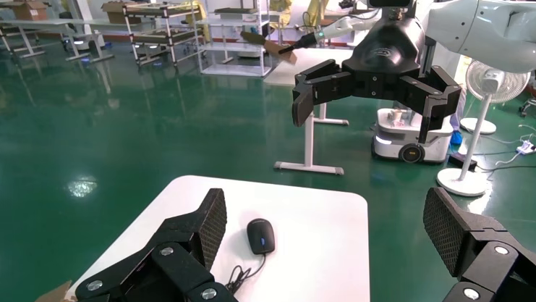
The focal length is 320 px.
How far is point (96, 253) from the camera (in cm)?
141.9
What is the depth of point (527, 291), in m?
0.098
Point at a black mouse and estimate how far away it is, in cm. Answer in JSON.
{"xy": [260, 235], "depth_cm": 64.2}
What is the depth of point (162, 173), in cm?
196.3
